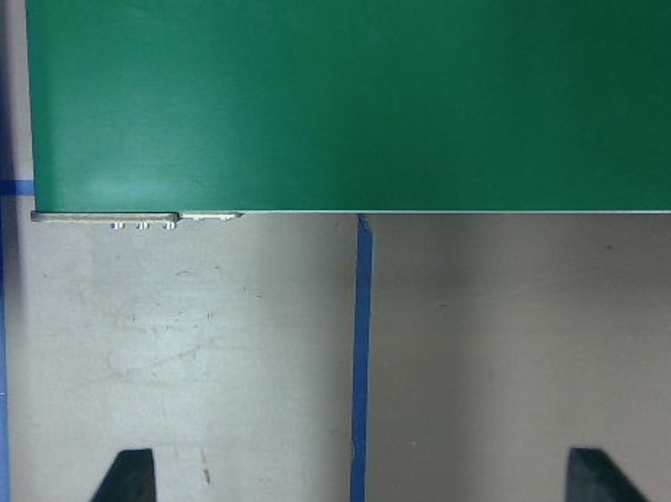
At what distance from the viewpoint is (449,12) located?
351mm

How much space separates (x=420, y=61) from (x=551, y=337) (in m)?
0.212

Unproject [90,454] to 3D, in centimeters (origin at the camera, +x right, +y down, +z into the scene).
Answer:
(-16.5, 13.7, 45.4)

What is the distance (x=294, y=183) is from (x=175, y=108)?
0.075 metres

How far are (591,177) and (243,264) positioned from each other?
21.7 cm

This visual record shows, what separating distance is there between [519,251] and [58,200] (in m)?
0.285

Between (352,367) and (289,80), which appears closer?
(289,80)

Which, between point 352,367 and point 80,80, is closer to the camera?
point 80,80

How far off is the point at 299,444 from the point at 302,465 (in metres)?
0.015

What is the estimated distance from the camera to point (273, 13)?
347 millimetres

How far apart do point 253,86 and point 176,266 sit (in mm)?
142

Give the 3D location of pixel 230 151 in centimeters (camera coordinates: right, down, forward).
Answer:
(-5.6, -5.3, 35.6)

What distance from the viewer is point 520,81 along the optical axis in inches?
14.14

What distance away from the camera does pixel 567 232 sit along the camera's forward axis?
1.463ft

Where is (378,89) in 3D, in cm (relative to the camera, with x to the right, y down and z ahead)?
(2.3, -8.6, 35.6)

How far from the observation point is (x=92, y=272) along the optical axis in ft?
1.425

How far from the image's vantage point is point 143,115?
0.351m

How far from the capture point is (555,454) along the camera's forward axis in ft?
1.544

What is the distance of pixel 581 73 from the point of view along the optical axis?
360 mm

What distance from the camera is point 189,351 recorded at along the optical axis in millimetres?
446
